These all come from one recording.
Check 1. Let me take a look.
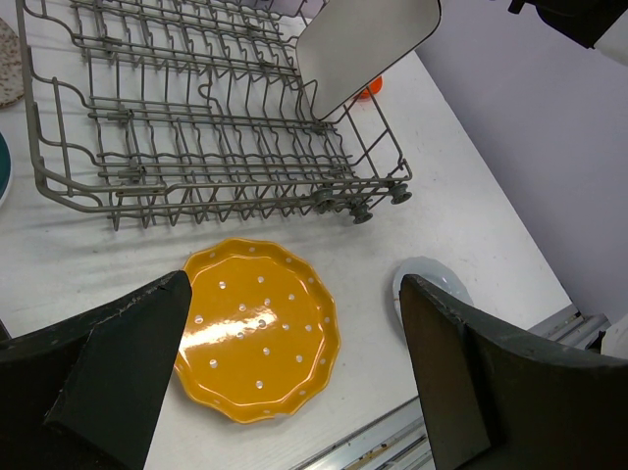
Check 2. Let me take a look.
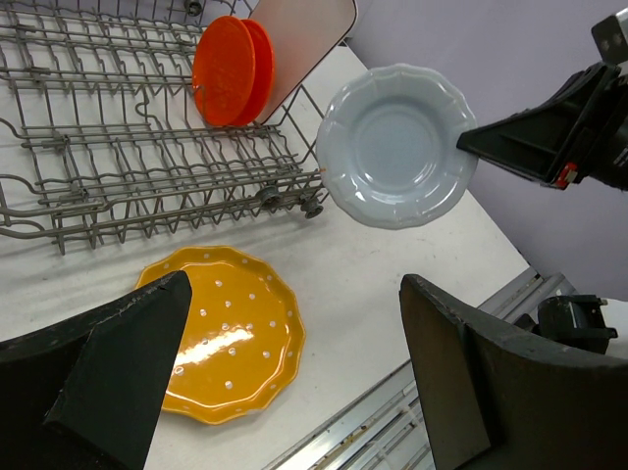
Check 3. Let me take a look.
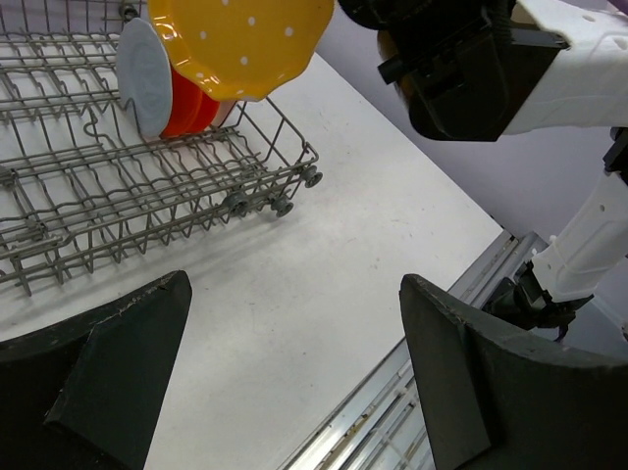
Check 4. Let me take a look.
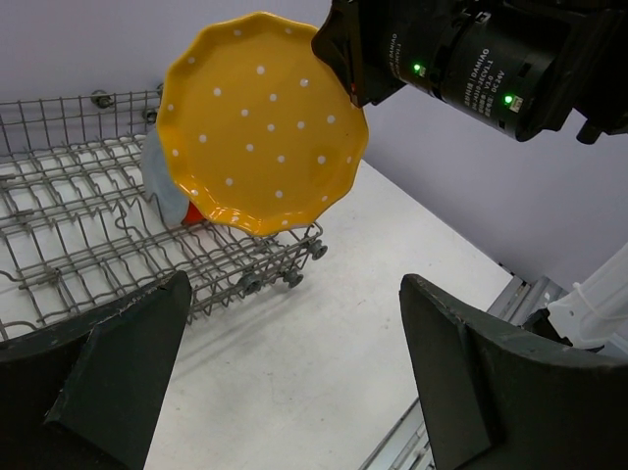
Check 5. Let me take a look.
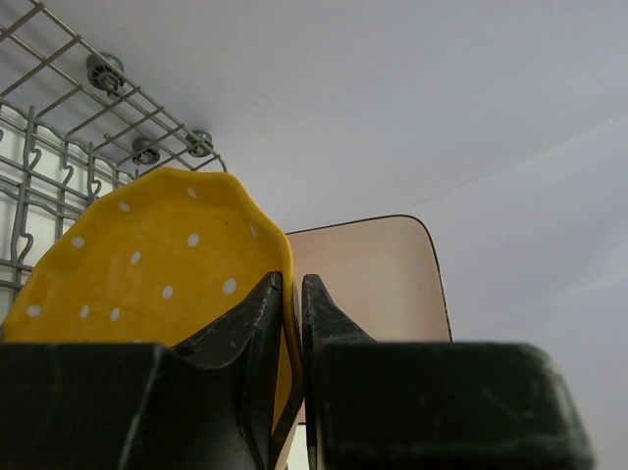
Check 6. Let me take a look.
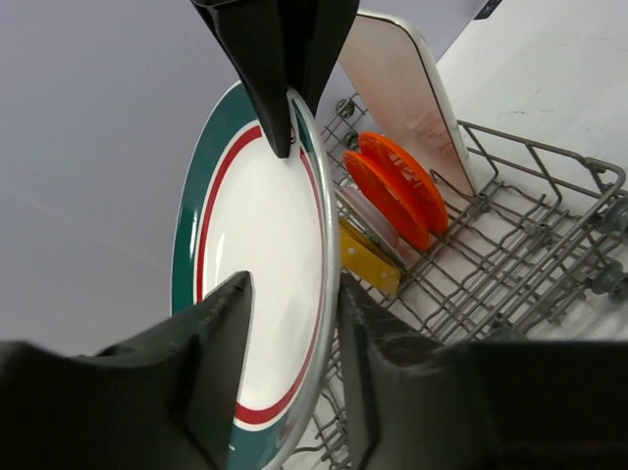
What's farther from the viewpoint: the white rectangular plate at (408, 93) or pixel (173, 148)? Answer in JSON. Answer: {"result": "pixel (173, 148)"}
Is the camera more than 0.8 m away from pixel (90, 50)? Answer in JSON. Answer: {"result": false}
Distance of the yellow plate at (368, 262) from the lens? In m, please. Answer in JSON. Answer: {"result_m": 0.377}
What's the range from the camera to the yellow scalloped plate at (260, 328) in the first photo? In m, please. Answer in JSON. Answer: {"result_m": 0.418}
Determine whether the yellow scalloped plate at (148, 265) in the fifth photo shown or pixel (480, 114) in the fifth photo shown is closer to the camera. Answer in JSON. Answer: {"result": "yellow scalloped plate at (148, 265) in the fifth photo shown"}
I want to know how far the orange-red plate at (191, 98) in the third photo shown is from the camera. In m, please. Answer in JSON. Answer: {"result_m": 0.503}
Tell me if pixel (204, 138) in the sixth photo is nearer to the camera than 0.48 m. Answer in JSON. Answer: {"result": true}
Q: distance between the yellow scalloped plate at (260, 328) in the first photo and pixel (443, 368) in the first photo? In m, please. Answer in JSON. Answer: {"result_m": 0.334}
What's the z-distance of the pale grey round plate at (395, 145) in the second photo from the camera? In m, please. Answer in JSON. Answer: {"result_m": 0.362}
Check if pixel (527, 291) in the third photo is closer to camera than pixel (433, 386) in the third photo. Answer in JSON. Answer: {"result": false}
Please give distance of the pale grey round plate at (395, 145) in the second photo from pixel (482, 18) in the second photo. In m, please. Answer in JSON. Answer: {"result_m": 0.585}
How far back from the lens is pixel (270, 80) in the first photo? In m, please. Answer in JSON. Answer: {"result_m": 0.621}
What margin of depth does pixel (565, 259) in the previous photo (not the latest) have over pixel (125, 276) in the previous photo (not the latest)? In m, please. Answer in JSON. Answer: {"result_m": 0.431}
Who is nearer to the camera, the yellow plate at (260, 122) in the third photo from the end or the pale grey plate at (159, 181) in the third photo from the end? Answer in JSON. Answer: {"result": "yellow plate"}
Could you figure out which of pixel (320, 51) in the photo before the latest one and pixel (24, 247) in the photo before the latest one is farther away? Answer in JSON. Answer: {"result": "pixel (320, 51) in the photo before the latest one"}
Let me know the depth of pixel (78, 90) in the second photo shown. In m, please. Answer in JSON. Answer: {"result_m": 0.519}
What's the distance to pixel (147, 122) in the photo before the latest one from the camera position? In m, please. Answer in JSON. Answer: {"result_m": 0.382}
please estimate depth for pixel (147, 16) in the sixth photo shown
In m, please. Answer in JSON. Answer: {"result_m": 0.501}
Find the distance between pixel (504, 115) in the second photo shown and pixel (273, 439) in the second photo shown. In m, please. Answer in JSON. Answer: {"result_m": 0.736}
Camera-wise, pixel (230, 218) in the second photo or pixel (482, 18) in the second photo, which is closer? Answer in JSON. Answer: {"result": "pixel (230, 218) in the second photo"}
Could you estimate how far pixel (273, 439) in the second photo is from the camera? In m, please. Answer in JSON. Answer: {"result_m": 0.392}
